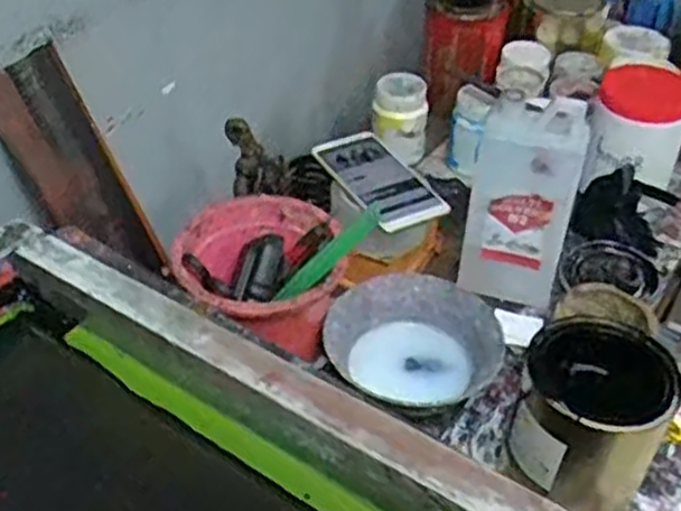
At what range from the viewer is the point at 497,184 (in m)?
0.792

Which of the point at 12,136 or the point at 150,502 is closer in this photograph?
the point at 150,502

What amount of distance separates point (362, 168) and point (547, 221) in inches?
7.70

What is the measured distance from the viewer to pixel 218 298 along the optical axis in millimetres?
679

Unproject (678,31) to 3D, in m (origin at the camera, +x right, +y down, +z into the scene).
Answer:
(0.472, -0.312, 1.184)

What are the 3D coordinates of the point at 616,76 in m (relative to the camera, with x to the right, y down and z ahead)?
(0.317, -0.205, 0.971)

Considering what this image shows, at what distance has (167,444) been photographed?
20.57 inches

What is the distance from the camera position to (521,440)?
64.5 centimetres

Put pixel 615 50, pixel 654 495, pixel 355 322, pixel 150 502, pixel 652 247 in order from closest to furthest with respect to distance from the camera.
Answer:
pixel 150 502 < pixel 654 495 < pixel 355 322 < pixel 652 247 < pixel 615 50

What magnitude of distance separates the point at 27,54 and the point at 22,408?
0.333 m

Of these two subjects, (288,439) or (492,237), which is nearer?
(288,439)

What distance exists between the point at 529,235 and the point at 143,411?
43.1 cm

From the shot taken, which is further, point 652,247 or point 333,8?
point 333,8

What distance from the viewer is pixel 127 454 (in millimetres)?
520

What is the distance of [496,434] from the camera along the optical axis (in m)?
0.745

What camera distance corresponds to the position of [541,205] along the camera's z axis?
2.579 ft

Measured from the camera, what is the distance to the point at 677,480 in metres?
0.718

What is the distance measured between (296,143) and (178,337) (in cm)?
68.3

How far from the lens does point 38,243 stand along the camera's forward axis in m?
0.608

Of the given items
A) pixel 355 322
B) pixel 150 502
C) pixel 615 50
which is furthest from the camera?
pixel 615 50

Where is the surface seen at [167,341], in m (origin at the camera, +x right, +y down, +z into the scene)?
(-0.112, 0.056, 0.537)

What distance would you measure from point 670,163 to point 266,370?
630 mm

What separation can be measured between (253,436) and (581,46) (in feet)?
2.607
